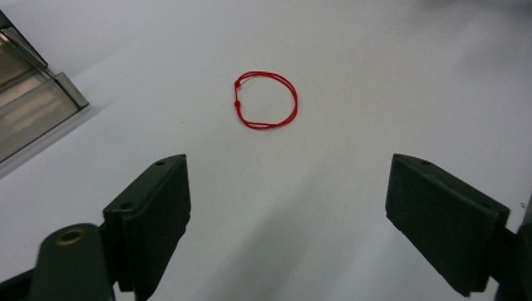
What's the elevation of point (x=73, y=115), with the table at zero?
About 0.0 cm
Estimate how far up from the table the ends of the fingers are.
About 5.2 cm
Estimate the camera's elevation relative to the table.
About 15.2 cm
